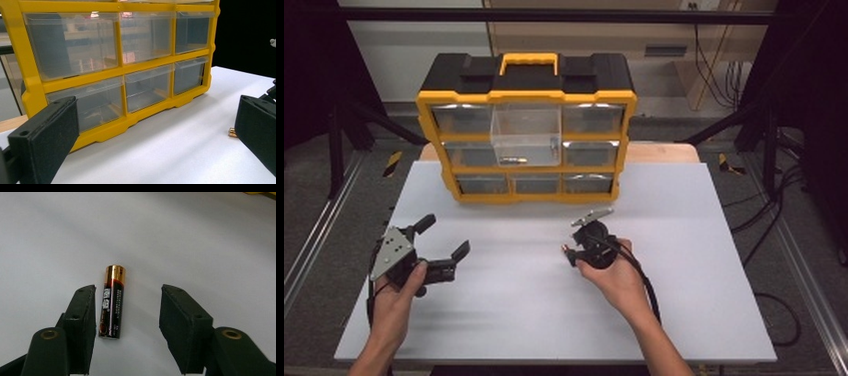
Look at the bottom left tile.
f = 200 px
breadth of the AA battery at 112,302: 0.5 inches
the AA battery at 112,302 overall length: 1.9 inches
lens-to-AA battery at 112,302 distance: 5.2 inches
